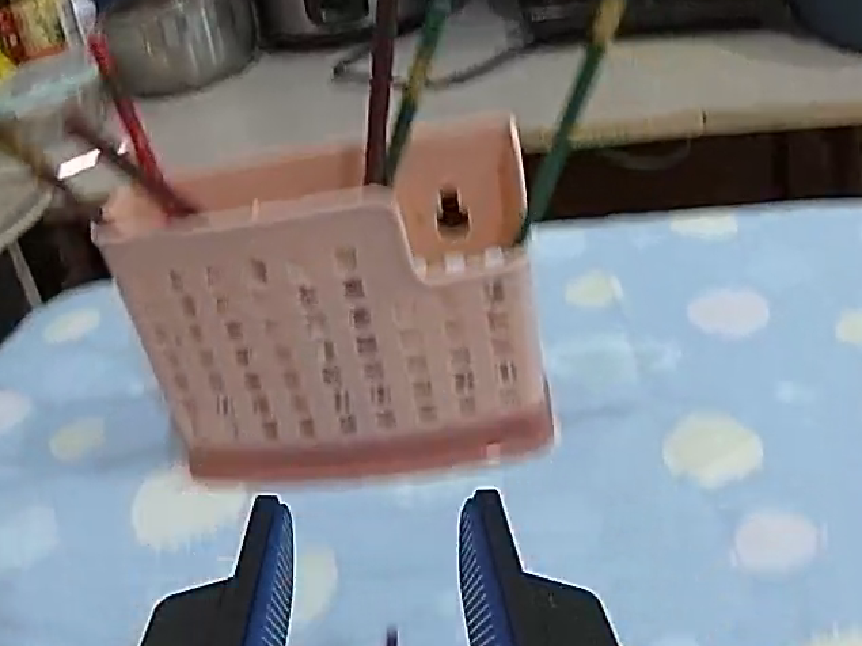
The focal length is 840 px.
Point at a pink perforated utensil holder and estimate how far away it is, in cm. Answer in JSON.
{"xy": [327, 326], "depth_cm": 35.8}
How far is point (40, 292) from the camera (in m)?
0.787
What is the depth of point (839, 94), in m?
0.615
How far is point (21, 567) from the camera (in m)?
0.388
